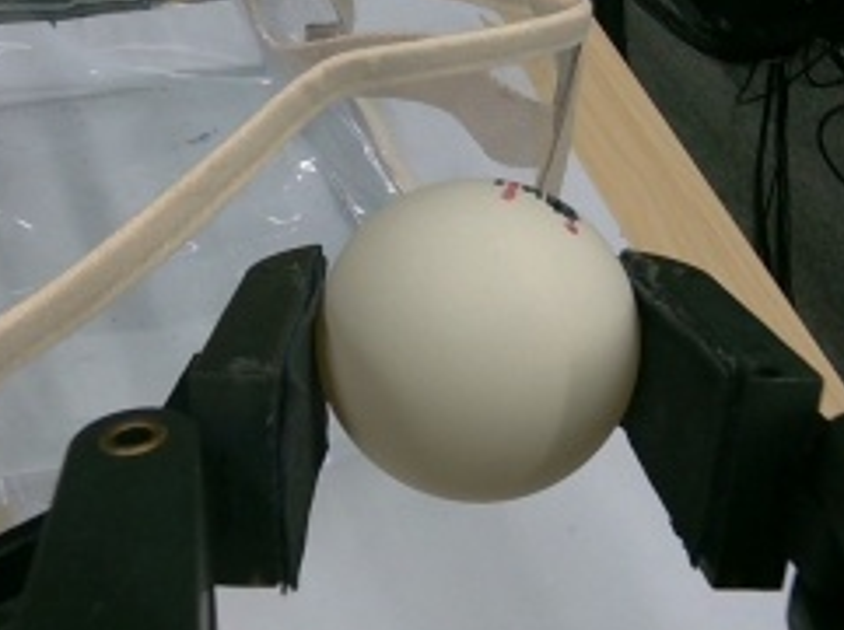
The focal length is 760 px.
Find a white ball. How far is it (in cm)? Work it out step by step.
Location: (474, 334)
Edges: (320, 341), (639, 341)
Span in pixels = 639 − 320 = 319 px
Actual span ≈ 3.6 cm
Depth = focal length × actual span / span in pixels = 760 × 3.6 / 319 = 8.6 cm
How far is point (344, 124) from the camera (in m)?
0.400
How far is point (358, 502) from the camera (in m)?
0.308
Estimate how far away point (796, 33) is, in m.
1.495
